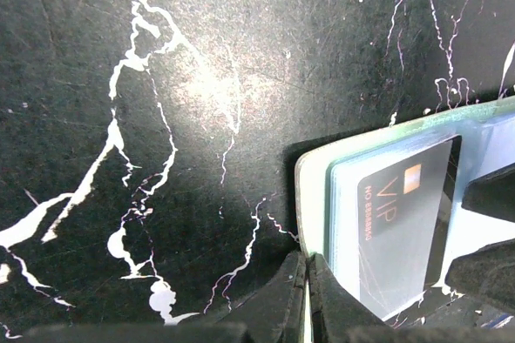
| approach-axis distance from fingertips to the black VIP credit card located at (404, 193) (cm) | 2 |
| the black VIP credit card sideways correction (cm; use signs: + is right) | 4 |
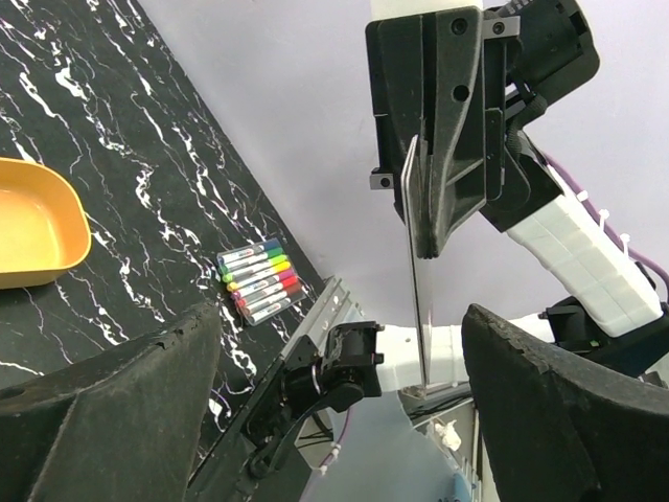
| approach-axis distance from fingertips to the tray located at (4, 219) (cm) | 19 |
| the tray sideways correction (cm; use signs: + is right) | -29 |
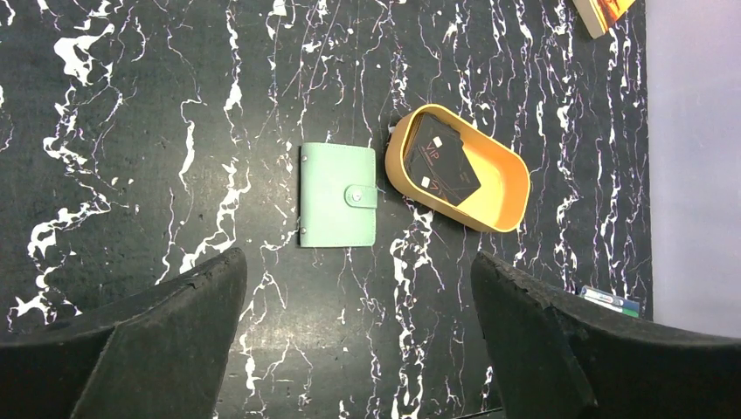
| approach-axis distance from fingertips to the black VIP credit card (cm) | 23 |
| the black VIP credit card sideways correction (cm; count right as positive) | 9 |
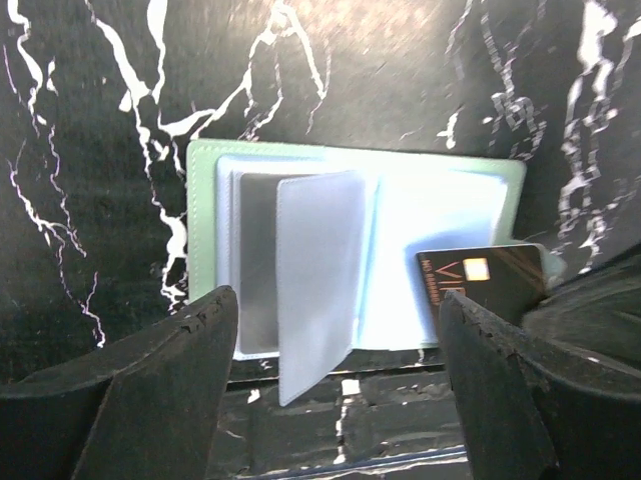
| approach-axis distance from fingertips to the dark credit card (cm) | 3 |
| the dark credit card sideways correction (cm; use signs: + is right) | 7 |
